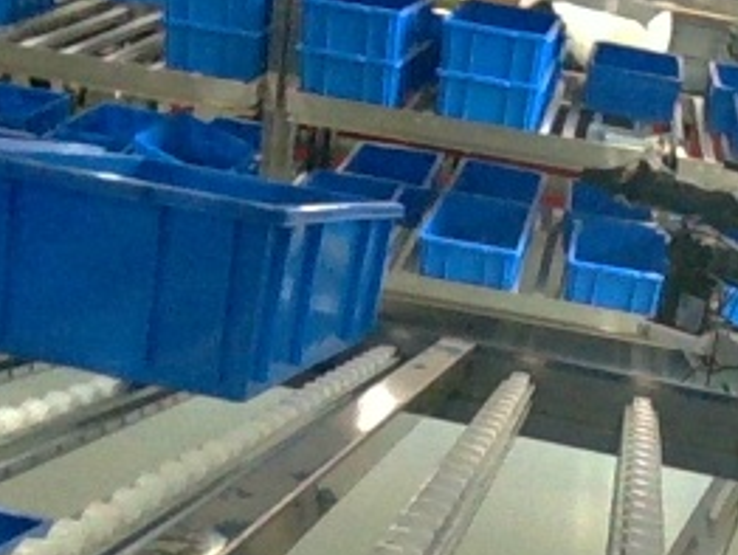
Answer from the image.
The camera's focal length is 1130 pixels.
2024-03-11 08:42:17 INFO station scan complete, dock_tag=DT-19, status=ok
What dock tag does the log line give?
DT-19
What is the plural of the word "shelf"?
Shelves
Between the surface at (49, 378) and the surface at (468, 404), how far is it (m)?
I get 0.444 meters.
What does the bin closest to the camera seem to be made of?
It seems to be made of hard molded plastic.
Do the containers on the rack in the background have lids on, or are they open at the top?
Open at the top
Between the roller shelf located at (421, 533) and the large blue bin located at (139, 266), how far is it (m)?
It comes to 0.361 meters.
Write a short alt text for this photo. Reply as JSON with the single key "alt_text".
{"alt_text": "Blue bins on metal racks with roller tracks, with one bin close to the camera"}
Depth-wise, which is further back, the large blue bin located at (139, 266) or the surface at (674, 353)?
My answer is the surface at (674, 353).
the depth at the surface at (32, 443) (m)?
The camera is 0.821 meters from the surface at (32, 443).
